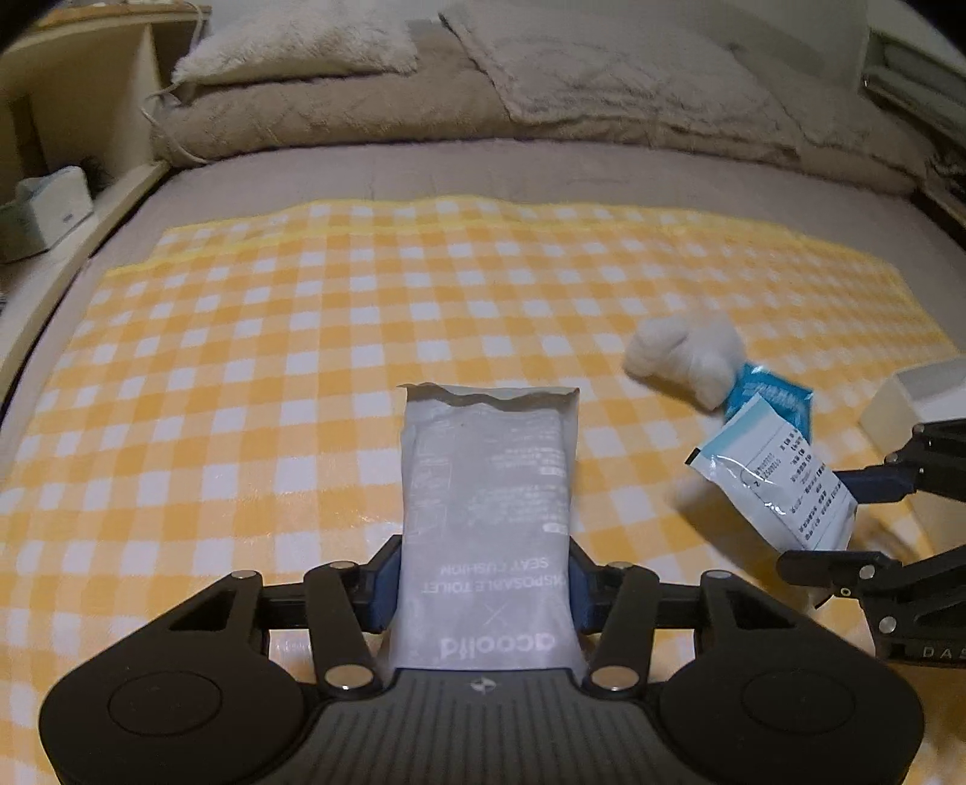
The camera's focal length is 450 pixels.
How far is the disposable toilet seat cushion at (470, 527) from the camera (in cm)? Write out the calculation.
Physical size ≈ 5.2 cm
Endpoints: (403, 526), (568, 530)
Apparent size = √((568 − 403)² + (530 − 526)²) = 165 px
Distance = focal length × physical size ÷ apparent size = 450 × 5.2 ÷ 165 = 14.2 cm
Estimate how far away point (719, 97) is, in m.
0.599
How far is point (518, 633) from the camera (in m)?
0.113
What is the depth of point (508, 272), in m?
0.330
